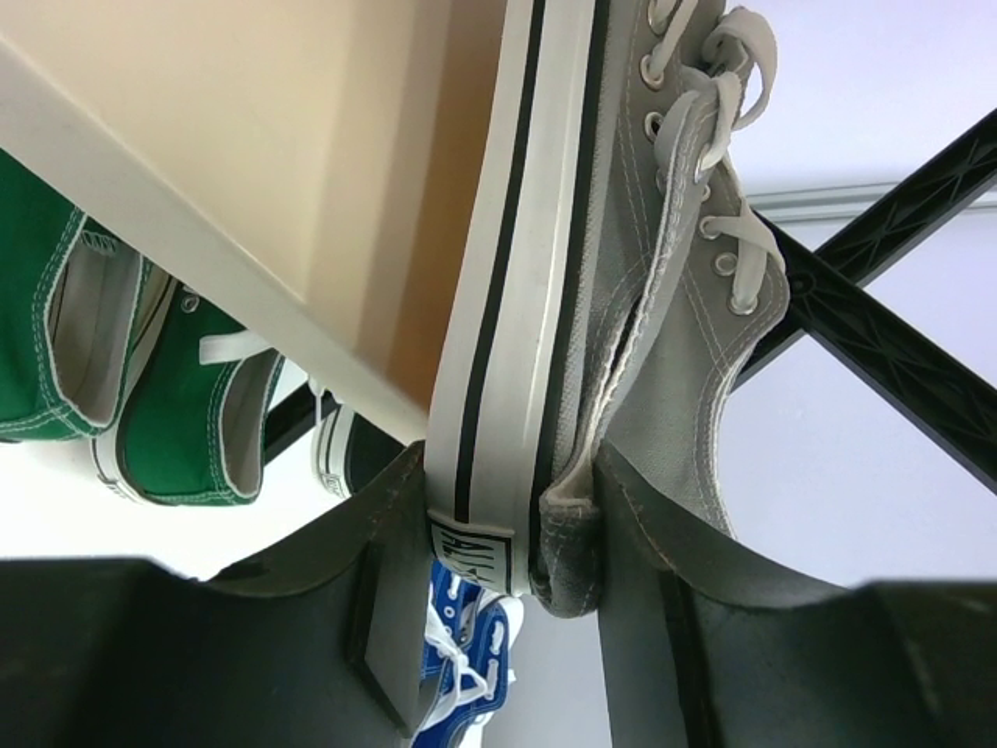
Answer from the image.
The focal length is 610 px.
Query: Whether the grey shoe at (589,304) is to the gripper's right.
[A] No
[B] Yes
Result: [B] Yes
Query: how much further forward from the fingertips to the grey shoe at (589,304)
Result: 1.4 cm
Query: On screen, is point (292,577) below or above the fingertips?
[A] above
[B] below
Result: [B] below
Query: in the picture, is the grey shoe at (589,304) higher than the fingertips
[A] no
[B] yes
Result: [B] yes
